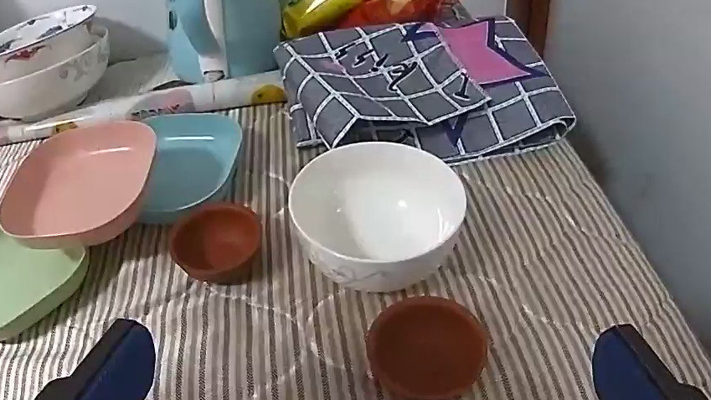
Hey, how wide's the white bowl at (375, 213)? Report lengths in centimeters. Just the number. 11.8
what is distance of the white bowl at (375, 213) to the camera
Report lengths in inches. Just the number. 15.5
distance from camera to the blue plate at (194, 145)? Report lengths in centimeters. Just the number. 49.1
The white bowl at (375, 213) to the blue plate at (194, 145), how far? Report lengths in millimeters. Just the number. 213
